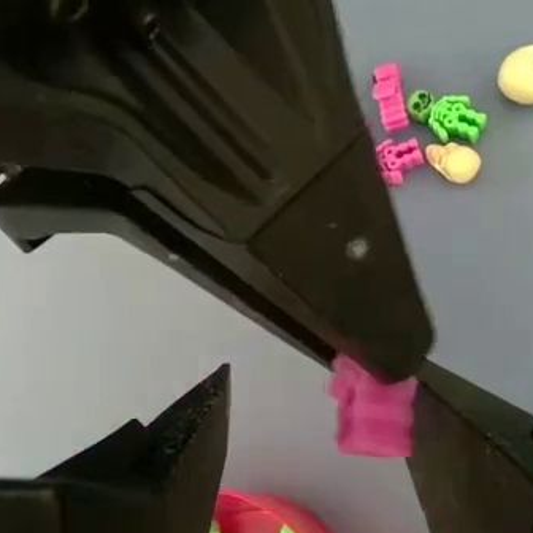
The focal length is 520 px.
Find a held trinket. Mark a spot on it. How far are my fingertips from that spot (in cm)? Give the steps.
Where the fingertips would meet: pixel (301, 380), depth: about 11.0 cm
Held trinket: pixel (371, 408), depth: about 8.8 cm
Ahead = object depth - fingertip depth = 8.8 - 11.0 = -2.2 cm
Right of the fingertips: about 1.0 cm
Down from the fingertips: about 0.1 cm
Distance = sqrt(ahead^2 + right^2 + down^2) = sqrt((-2.2)^2 + 1.0^2 + 0.1^2) = 2.4 cm
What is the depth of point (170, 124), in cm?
6.6
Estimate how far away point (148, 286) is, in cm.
29.1
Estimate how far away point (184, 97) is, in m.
0.070
